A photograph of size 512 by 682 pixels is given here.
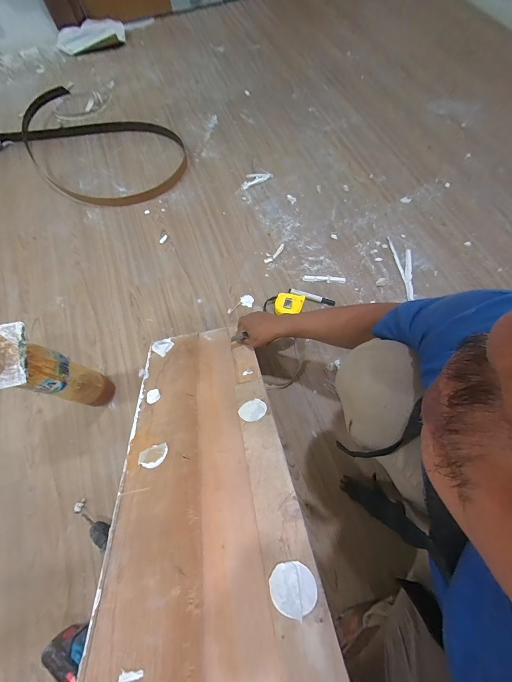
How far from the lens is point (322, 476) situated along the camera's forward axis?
640 millimetres

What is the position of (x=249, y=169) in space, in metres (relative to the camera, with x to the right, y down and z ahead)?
(-0.025, -0.648, 1.023)

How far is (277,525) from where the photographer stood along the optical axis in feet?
1.197

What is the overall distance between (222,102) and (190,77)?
0.255 metres

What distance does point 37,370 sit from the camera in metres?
0.492

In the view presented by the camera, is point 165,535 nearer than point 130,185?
Yes

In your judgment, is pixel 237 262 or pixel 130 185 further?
pixel 130 185

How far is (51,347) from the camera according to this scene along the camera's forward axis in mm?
794

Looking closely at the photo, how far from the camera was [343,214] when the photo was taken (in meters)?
0.936

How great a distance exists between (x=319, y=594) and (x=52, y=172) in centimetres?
146.7

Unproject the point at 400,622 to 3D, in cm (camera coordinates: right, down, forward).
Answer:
(17.8, 34.8, 33.5)

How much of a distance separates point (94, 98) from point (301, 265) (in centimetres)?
120.2

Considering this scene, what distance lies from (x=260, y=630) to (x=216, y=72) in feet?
6.086

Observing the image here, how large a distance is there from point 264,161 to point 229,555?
1.168 metres

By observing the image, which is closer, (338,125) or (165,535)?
(165,535)

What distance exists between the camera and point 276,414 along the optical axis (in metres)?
0.701

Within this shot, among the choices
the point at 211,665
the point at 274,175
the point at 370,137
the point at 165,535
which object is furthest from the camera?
the point at 370,137

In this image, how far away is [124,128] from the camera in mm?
1124

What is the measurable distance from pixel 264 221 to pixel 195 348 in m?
0.519

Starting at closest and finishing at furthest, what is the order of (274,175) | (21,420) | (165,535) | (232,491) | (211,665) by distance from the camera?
(211,665) < (165,535) < (232,491) < (21,420) < (274,175)

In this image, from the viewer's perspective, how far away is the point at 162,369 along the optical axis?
65.6 centimetres

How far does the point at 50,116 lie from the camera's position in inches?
44.33

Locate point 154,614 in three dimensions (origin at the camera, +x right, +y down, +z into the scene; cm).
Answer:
(-11.8, 31.8, 31.6)
